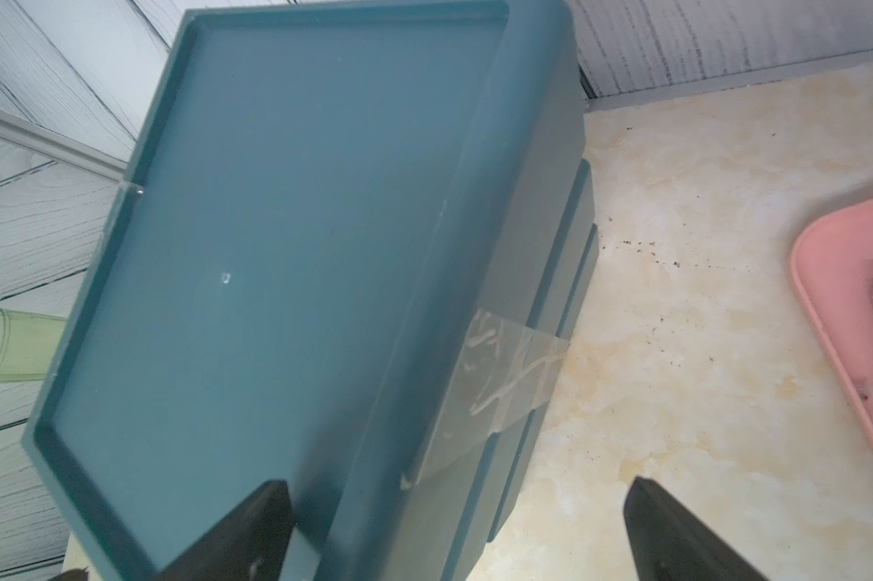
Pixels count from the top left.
The gripper is lined up with the pink tray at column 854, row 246 once it moves 25 centimeters to the right and 1 centimeter up.
Counting only the direction the gripper points, the pink tray is ahead of the jaw tips by 16 centimeters.
